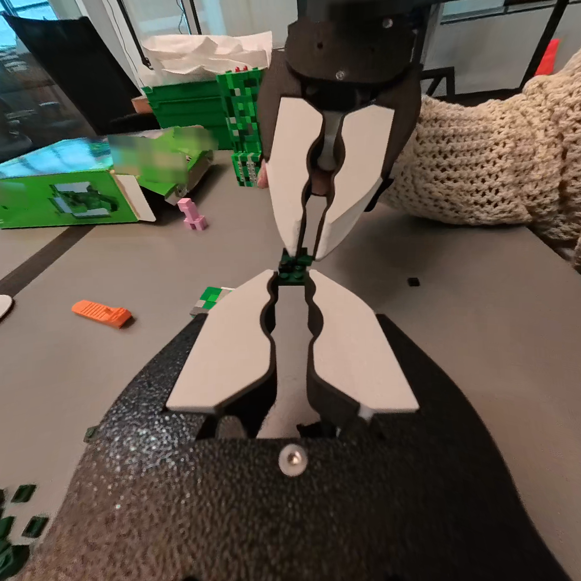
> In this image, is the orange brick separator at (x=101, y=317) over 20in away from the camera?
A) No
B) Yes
A
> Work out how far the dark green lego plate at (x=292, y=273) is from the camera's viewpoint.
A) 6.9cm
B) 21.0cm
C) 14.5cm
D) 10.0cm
C
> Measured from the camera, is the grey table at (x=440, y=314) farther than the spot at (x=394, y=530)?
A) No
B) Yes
B
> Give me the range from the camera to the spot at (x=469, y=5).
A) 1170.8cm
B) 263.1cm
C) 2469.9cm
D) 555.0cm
B
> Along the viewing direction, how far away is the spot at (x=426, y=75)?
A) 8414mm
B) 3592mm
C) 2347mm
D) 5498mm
C
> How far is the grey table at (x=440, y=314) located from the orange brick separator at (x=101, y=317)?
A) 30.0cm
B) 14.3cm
A
